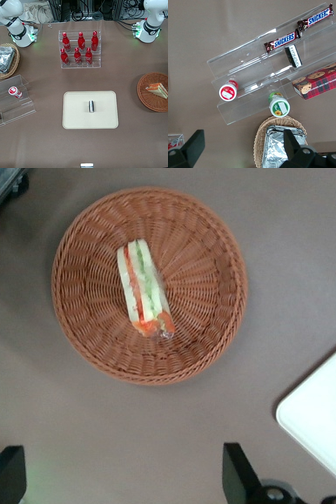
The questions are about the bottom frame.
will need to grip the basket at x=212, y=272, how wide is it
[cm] approx. 29.3 centimetres
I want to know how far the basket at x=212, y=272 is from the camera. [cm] approx. 53.2 centimetres
